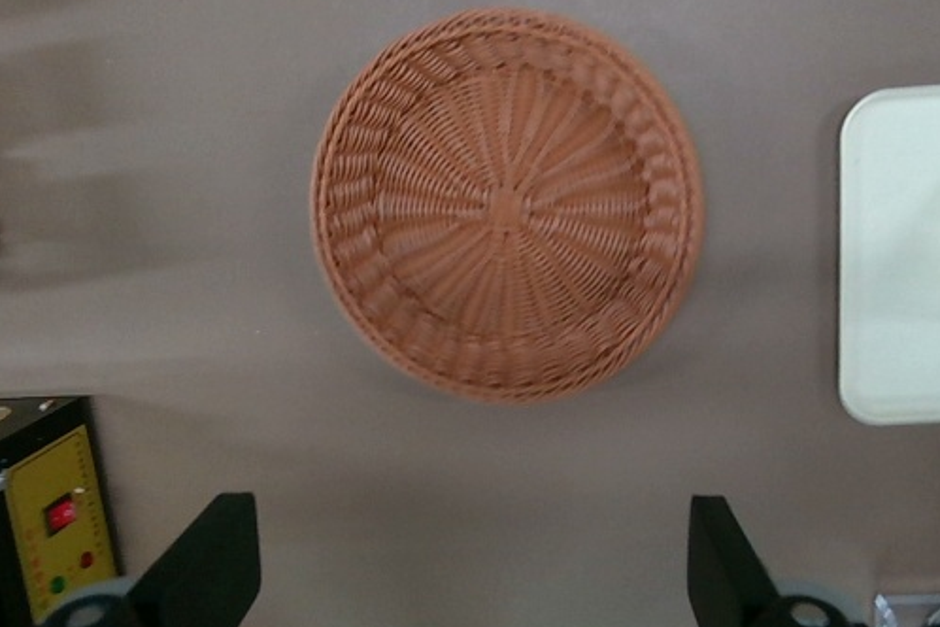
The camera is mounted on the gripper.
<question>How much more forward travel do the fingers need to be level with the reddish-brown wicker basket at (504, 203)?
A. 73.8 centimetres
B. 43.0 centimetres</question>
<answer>B</answer>
